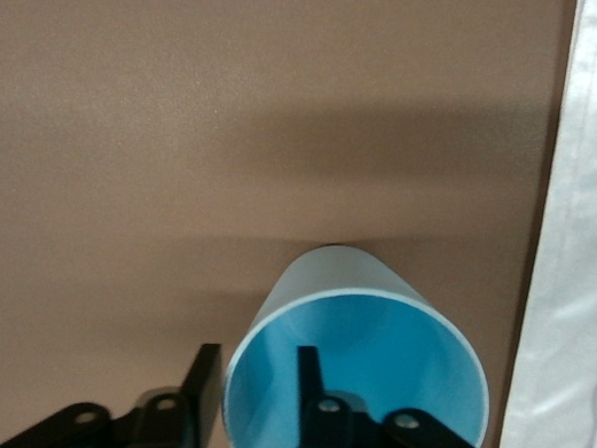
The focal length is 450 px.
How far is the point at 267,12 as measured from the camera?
0.603ft

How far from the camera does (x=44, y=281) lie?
21.1cm

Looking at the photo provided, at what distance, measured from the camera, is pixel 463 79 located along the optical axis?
0.188 m

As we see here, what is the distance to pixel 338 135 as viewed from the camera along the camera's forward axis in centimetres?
19.4

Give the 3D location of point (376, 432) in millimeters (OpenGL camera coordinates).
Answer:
(20, -53, -115)

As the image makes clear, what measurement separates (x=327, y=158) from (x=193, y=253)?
76 mm

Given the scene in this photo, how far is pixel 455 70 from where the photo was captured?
187 millimetres

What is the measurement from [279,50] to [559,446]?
0.756ft

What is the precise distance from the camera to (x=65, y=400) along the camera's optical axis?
8.83 inches

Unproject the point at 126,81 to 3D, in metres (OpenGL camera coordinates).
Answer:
(-0.075, 0.062, -0.190)

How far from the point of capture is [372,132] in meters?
0.193

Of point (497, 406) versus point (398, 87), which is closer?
point (398, 87)

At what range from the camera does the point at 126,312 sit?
21.3 cm

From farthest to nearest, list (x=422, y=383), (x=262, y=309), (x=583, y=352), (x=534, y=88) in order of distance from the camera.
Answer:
(x=583, y=352) → (x=534, y=88) → (x=422, y=383) → (x=262, y=309)

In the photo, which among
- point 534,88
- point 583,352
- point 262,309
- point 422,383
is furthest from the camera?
point 583,352

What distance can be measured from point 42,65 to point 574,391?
287 millimetres

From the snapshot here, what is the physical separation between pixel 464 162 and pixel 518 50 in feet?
0.164

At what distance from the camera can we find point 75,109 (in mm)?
193

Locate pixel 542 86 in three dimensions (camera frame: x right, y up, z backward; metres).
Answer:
(0.103, 0.058, -0.188)

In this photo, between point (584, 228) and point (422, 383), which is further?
point (584, 228)

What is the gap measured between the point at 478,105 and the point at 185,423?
0.166 m

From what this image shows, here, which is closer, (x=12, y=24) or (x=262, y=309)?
(x=262, y=309)

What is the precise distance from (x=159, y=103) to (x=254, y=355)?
11.4 centimetres
